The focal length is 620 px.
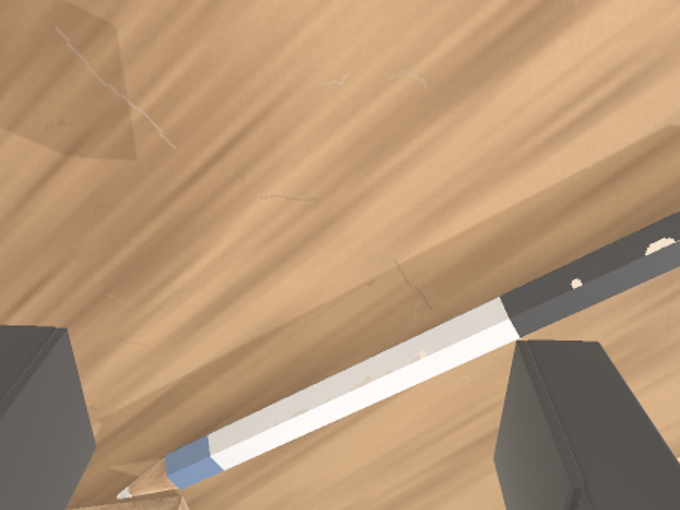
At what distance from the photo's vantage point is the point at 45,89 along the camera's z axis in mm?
103

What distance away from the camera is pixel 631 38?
0.096m

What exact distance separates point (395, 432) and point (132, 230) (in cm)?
6.8

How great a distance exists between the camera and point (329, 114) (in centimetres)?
10.3

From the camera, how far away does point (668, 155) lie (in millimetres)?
103

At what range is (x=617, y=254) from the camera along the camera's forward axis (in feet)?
0.341

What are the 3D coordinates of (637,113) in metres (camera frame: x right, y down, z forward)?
(0.048, -0.023, 0.100)

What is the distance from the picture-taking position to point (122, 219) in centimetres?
11.3

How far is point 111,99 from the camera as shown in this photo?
0.340ft

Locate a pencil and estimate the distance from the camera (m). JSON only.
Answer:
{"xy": [485, 327], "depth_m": 0.109}

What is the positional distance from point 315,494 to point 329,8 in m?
0.104

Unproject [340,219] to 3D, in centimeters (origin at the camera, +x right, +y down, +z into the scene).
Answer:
(0.0, -0.6, 11.1)

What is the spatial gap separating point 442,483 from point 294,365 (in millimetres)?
46

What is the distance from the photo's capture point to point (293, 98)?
0.102 m
